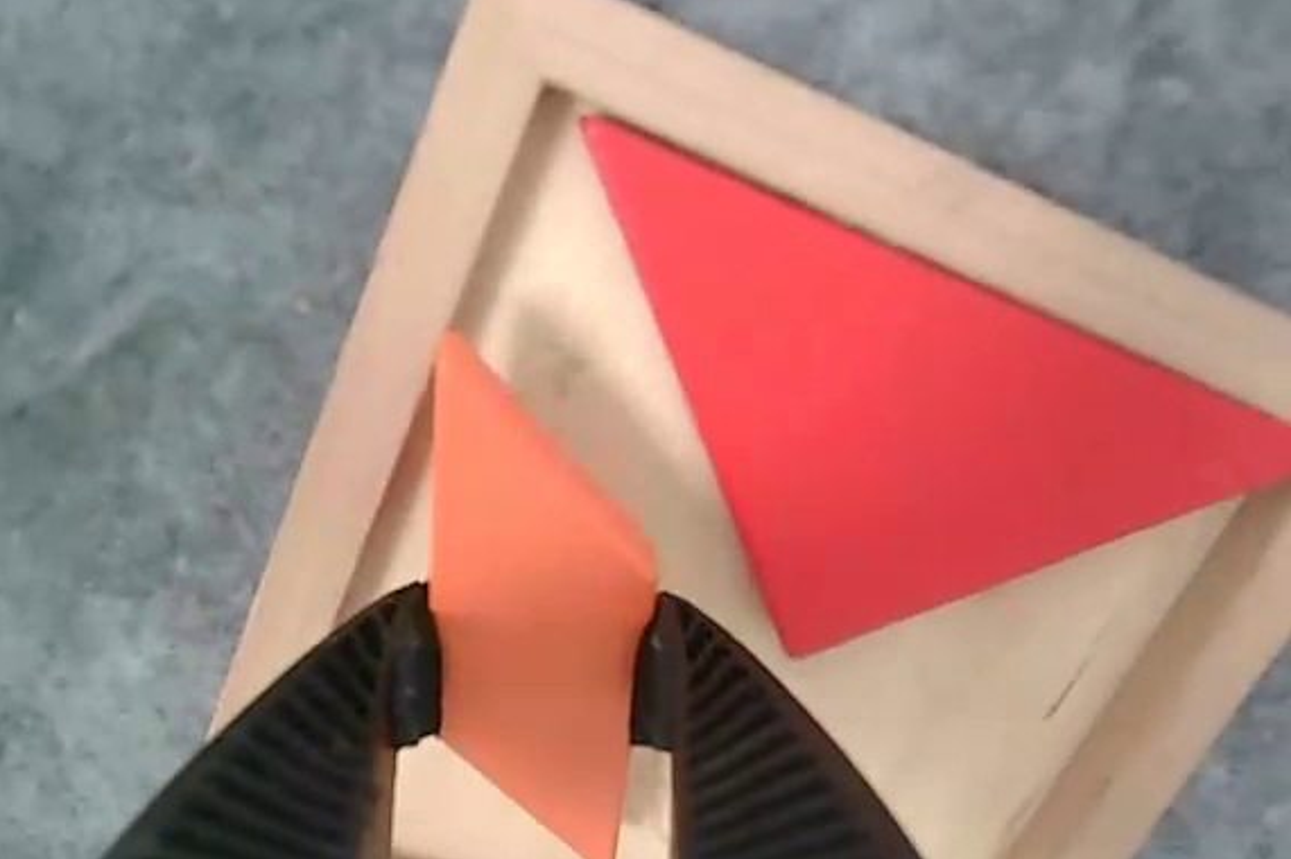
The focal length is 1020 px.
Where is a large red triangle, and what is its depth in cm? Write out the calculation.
Location: (887, 408)
Edge pixels: (785, 641), (950, 274)
Size in pixels = √((950 - 785)² + (641 - 274)²) = 402 px
True size ≈ 4.8 cm
Depth = focal length · true size / size in pixels = 1020 · 4.8 / 402 = 12.2 cm
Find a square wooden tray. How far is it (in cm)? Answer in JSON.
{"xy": [444, 213], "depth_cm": 11.3}
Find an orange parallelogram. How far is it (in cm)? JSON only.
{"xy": [523, 579], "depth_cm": 11.4}
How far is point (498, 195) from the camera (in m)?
0.117
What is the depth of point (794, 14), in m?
0.115
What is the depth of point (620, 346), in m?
0.123
